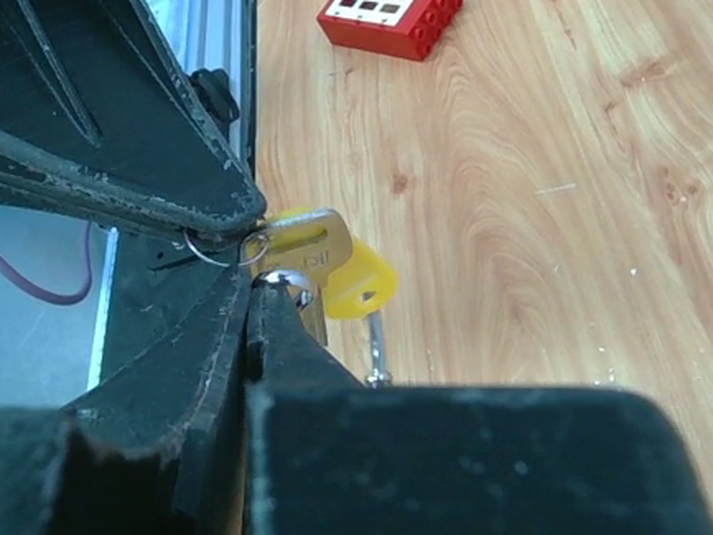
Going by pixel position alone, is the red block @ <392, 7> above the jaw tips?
Yes.
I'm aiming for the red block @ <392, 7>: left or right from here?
It's right for the red block @ <392, 7>.
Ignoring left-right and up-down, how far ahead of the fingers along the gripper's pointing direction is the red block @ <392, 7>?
38.2 centimeters ahead.
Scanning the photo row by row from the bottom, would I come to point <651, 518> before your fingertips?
Yes.
